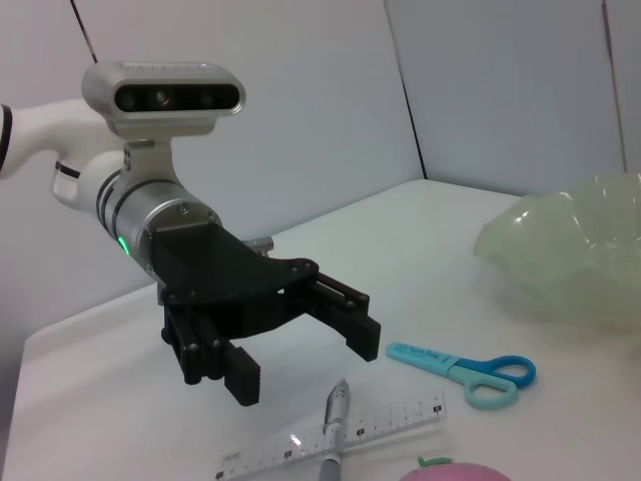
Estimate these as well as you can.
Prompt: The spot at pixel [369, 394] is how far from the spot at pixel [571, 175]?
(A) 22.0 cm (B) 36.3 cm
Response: B

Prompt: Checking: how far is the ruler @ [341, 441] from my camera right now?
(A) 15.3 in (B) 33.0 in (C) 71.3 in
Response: A

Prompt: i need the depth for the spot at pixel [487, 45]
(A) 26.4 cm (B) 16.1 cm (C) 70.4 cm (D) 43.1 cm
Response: C

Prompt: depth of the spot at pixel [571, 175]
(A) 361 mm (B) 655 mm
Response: B

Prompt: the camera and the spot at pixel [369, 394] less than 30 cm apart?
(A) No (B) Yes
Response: A

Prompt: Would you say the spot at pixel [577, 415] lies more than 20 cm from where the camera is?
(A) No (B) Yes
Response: B

